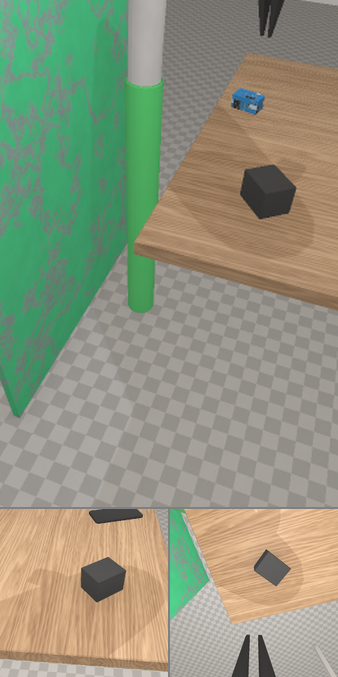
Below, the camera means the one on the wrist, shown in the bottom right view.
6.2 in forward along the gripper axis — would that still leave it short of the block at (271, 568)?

Yep

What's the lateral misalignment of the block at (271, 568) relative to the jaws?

Looks like 0.041 m right.

